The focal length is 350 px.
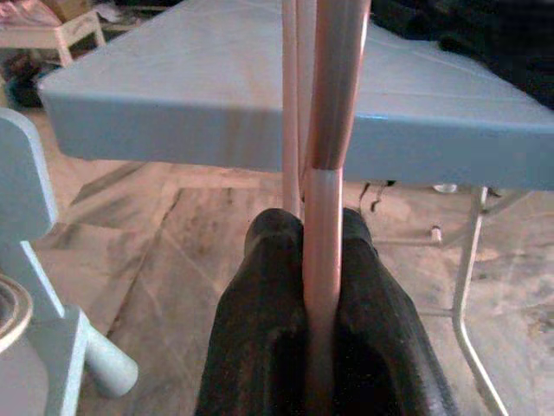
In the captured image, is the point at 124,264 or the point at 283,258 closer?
the point at 283,258

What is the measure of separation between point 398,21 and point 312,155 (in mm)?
340

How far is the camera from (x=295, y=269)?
0.218ft

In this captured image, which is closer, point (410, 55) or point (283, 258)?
point (283, 258)

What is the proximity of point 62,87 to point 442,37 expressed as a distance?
1.021ft

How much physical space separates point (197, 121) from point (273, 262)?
0.537ft

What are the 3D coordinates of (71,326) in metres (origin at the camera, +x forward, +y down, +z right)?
(0.597, 0.203, -0.352)

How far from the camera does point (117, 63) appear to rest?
0.254 metres

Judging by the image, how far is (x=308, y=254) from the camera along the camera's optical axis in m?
0.064

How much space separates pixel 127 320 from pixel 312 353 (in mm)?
984

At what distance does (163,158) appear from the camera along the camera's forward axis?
0.225 m

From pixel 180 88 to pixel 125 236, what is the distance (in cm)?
104.6

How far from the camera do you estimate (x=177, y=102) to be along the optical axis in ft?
0.678

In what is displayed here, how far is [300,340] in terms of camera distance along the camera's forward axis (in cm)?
5.7

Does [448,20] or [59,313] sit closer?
[448,20]

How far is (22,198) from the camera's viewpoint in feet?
1.498

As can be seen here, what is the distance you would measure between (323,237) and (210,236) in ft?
3.712

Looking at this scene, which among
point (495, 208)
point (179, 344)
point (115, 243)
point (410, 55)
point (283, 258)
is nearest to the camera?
point (283, 258)

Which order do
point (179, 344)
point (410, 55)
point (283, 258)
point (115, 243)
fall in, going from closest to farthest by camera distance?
point (283, 258), point (410, 55), point (179, 344), point (115, 243)

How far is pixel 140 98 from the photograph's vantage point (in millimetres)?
208

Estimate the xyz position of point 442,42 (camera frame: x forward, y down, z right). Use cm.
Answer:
(31.3, -14.8, 14.8)

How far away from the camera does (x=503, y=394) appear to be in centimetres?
78.6

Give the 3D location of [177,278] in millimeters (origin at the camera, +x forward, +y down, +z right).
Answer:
(1026, 209, -295)
